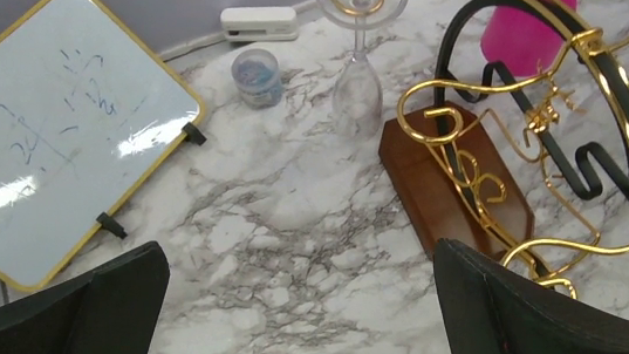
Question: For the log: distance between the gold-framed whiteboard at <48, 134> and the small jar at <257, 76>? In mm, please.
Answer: 246 mm

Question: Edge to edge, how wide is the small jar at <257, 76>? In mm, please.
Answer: 56 mm

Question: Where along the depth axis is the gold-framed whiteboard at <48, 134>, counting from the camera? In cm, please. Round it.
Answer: 51 cm

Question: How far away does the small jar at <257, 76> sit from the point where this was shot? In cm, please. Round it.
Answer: 57 cm

